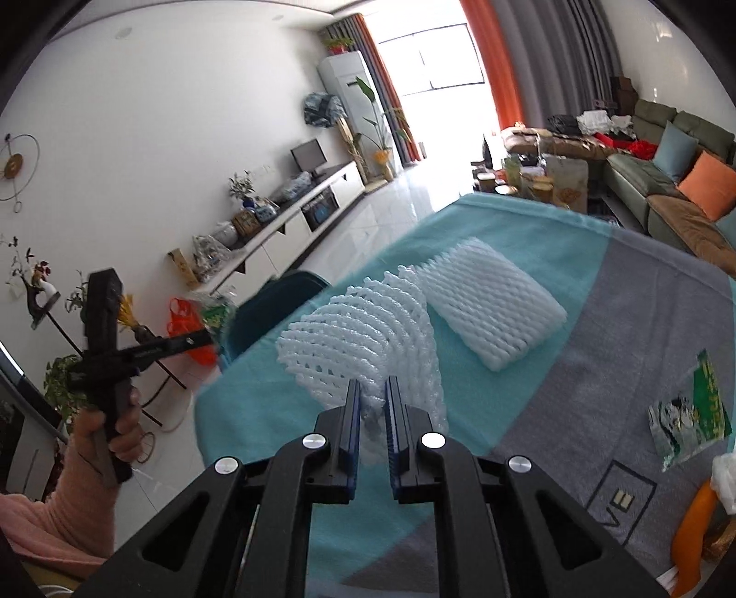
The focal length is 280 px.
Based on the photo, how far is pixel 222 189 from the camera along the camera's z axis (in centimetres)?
169.2

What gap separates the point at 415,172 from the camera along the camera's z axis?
9.626ft

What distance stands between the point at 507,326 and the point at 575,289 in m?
0.081

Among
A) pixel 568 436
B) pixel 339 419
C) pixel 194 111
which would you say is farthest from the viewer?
pixel 194 111

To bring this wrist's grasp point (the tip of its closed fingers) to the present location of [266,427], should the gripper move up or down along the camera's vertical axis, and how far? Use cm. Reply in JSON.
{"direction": "down", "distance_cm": 4.0}

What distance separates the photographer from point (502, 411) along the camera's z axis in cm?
14.2

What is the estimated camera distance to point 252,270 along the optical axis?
164.7 cm

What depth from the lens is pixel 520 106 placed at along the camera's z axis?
213.2 centimetres

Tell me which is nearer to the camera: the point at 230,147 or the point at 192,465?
the point at 192,465

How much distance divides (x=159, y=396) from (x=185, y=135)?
1755 mm

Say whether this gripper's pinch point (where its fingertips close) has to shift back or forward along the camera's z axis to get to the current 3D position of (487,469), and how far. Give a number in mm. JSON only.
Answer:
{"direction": "back", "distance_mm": 58}

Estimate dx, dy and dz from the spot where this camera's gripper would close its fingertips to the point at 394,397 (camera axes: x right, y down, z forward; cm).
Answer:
(0.8, -0.7, -2.6)

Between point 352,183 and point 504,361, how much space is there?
8.971 feet

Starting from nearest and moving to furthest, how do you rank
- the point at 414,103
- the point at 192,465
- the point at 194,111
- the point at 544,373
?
the point at 544,373
the point at 192,465
the point at 194,111
the point at 414,103

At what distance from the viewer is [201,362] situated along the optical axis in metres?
1.453

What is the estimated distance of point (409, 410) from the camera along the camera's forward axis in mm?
98

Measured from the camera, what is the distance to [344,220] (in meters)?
2.444

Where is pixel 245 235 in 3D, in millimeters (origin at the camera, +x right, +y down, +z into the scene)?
(-857, -577, 1742)

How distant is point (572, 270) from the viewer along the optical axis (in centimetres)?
19.3

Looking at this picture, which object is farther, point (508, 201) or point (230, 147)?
point (230, 147)

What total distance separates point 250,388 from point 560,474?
22.6 cm

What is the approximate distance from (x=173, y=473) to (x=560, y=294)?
5.278ft

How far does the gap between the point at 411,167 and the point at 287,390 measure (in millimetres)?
3562

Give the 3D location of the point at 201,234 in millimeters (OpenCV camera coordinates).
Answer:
(-1127, -565, 1585)

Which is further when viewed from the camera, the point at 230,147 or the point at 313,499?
the point at 230,147

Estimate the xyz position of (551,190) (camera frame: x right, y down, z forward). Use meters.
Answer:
(0.562, -0.402, 0.683)

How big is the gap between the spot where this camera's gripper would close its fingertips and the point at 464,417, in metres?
0.058
